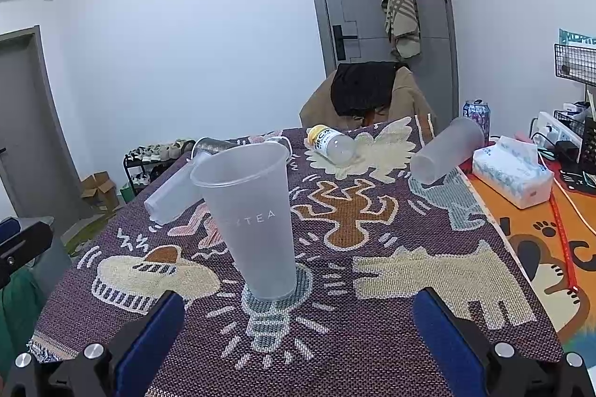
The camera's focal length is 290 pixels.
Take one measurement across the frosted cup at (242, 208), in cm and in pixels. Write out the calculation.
True span ≈ 14.0 cm
Edges: (238, 146), (247, 284)
Apparent span = √((247 - 238)² + (284 - 146)²) = 138 px
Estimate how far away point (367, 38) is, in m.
1.58
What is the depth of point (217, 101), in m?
1.93
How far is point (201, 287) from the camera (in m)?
0.33
